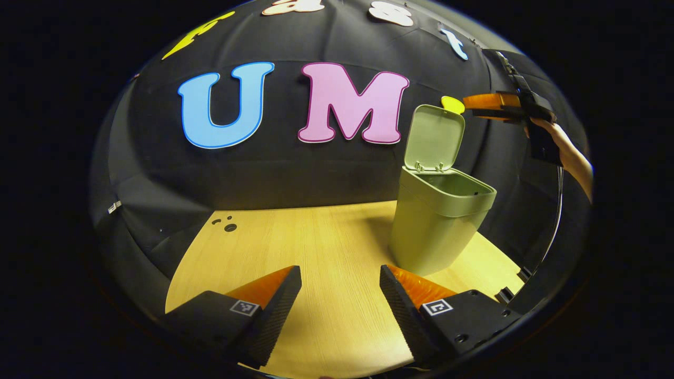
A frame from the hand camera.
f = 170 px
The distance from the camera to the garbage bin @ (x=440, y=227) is 28.8 cm.
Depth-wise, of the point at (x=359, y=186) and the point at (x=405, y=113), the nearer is the point at (x=405, y=113).
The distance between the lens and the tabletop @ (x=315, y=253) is 47.0 cm.
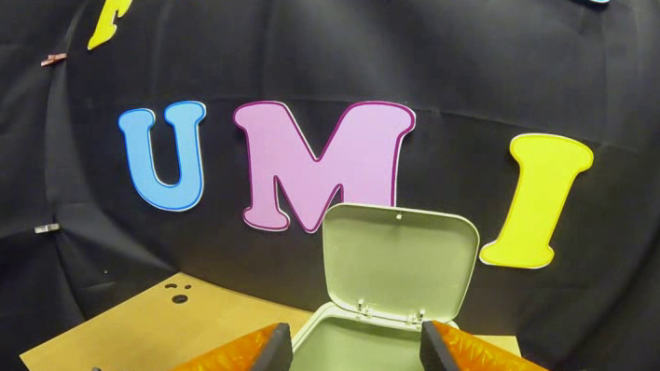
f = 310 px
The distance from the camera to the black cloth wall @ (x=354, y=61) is 47.0 cm.
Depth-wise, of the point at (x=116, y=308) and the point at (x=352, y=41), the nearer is the point at (x=352, y=41).
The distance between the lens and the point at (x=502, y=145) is 42.5 cm.
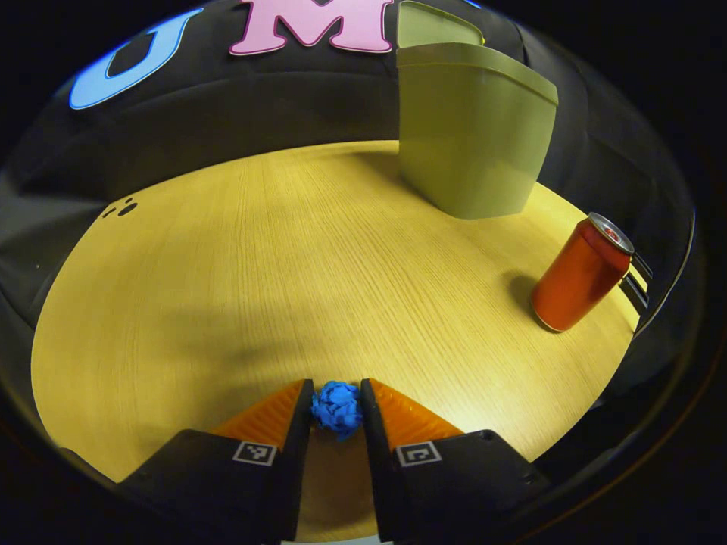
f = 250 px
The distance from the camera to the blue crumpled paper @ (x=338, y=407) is 11.1 cm.
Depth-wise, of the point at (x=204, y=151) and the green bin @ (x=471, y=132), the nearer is the green bin @ (x=471, y=132).
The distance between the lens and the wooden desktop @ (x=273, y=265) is 21.7 cm.
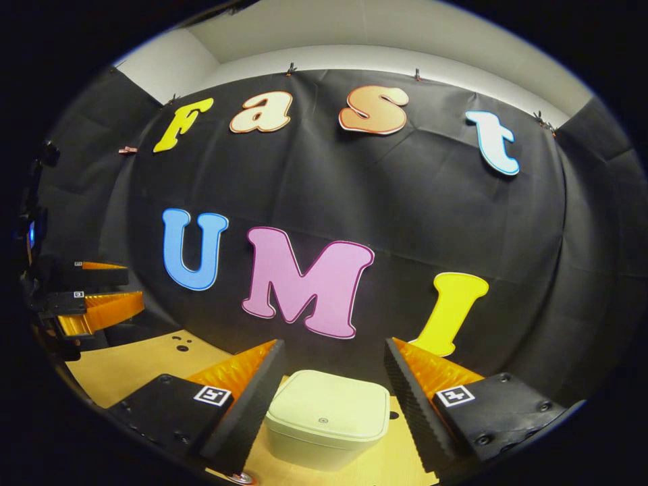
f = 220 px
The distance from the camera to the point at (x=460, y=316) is 44.4 cm.
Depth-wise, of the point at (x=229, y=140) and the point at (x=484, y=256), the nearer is the point at (x=484, y=256).
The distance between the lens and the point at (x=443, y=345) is 46.1 cm.
